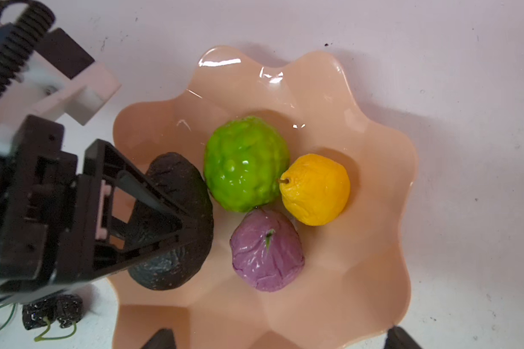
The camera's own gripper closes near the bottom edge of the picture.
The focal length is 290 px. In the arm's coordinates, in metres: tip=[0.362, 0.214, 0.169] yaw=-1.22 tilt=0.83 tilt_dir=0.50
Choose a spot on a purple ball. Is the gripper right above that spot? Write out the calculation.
Purple ball: at (266, 244)
Spot straight below the gripper: (305, 314)
Offset right in the picture ≈ -0.023 m
Offset up in the picture ≈ 0.045 m
Picture right, in the arm's axes = (cos(yaw), sin(yaw)) = (cos(-1.22), sin(-1.22)) = (0.344, -0.939)
Picture up, in the arm's axes = (-sin(yaw), cos(yaw)) = (0.939, 0.344)
Move = offset right * picture right + offset up * picture up = -0.023 * (0.344, -0.939) + 0.045 * (0.939, 0.344) = (0.034, 0.037) m
Goal = tip + move = (0.362, 0.214) + (0.034, 0.037) = (0.396, 0.251) m
Length of the move = sqrt(0.034^2 + 0.037^2) = 0.050 m
Lined up (within 0.02 m)? 0.050 >= 0.02, so no
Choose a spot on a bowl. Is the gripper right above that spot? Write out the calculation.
Bowl: at (257, 342)
Spot straight below the gripper: (305, 314)
Offset right in the picture ≈ -0.035 m
Offset up in the picture ≈ -0.017 m
Picture right, in the arm's axes = (cos(yaw), sin(yaw)) = (cos(-1.22), sin(-1.22)) = (0.344, -0.939)
Picture up, in the arm's axes = (-sin(yaw), cos(yaw)) = (0.939, 0.344)
Move = offset right * picture right + offset up * picture up = -0.035 * (0.344, -0.939) + (-0.017) * (0.939, 0.344) = (-0.028, 0.027) m
Goal = tip + move = (0.362, 0.214) + (-0.028, 0.027) = (0.334, 0.241) m
Length of the move = sqrt((-0.028)^2 + 0.027^2) = 0.039 m
Lined up (within 0.02 m)? 0.039 >= 0.02, so no
